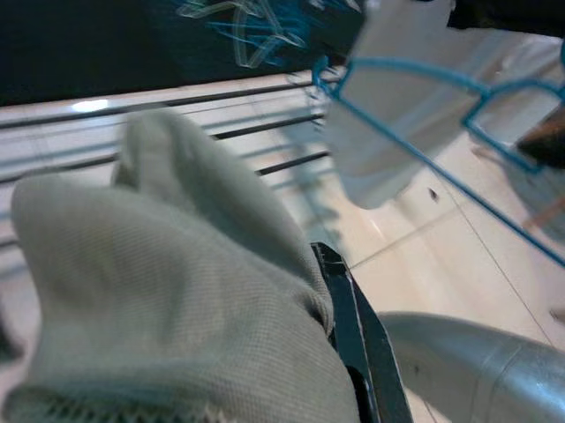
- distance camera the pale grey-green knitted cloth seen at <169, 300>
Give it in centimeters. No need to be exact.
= 7
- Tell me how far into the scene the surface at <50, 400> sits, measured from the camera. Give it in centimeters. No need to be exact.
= 7
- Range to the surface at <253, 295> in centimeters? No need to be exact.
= 7
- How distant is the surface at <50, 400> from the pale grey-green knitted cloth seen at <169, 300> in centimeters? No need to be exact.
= 3
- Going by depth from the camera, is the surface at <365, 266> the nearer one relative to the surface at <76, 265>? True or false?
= False.
